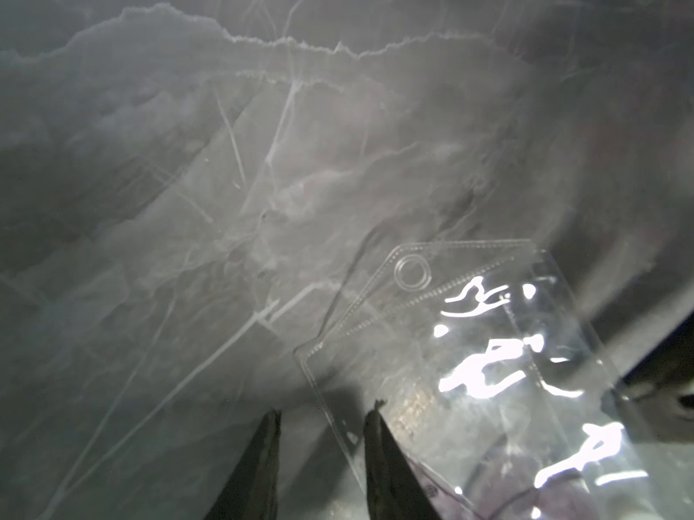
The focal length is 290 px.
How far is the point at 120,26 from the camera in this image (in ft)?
0.299

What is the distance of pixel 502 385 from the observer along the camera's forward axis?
0.106 m

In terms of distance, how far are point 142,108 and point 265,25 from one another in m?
0.049

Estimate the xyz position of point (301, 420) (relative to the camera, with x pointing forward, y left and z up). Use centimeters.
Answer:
(9.5, 1.5, -5.0)

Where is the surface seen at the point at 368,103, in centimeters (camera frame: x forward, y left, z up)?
(10.4, -0.7, 5.2)

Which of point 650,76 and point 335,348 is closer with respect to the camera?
point 335,348

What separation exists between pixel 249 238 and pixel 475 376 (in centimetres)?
9.0

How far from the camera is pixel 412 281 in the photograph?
104 millimetres

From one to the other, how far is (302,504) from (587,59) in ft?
0.604

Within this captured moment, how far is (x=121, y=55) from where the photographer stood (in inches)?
3.57

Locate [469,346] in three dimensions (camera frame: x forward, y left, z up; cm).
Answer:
(10.5, -4.3, -2.9)

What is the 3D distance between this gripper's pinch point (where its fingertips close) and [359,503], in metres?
0.027

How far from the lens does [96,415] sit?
8.5cm

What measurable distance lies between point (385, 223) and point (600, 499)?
0.397 ft

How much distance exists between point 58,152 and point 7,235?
0.029 meters

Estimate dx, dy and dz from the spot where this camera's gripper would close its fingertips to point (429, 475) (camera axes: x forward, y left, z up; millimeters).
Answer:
(6, -34, -18)

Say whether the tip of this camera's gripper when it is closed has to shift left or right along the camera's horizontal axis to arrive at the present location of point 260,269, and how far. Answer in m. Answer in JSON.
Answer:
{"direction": "left", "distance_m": 0.023}

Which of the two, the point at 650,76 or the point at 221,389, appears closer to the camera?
the point at 221,389

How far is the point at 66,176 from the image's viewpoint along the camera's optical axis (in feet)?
0.284

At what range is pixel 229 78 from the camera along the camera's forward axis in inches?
3.79

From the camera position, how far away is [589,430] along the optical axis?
0.111 m

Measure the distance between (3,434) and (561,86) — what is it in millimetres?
219

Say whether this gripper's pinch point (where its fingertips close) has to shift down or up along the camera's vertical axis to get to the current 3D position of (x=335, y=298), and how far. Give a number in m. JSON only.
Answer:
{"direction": "up", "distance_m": 0.039}

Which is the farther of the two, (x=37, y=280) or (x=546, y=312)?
(x=546, y=312)

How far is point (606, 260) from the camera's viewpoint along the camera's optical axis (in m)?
0.116
